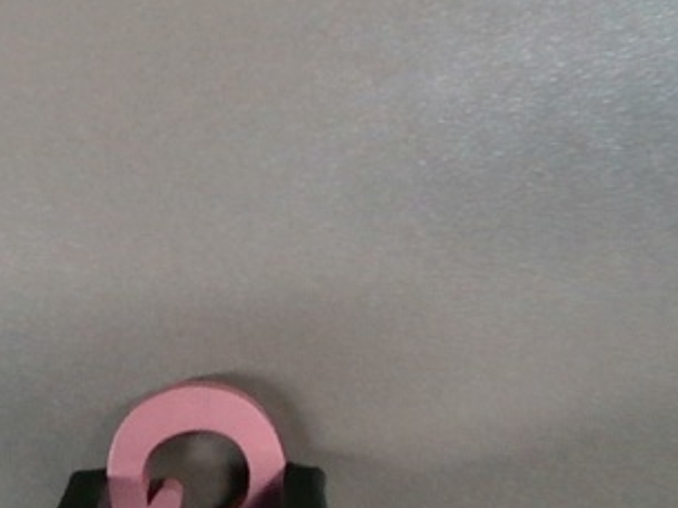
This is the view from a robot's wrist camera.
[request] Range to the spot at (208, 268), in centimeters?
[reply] 16.5 cm
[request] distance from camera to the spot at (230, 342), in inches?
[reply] 6.5 in
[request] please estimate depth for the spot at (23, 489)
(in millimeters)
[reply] 165 mm
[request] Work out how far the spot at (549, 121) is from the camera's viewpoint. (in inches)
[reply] 6.6 in
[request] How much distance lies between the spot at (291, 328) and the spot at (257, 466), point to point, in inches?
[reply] 1.0 in
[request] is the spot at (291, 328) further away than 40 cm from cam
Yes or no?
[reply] No
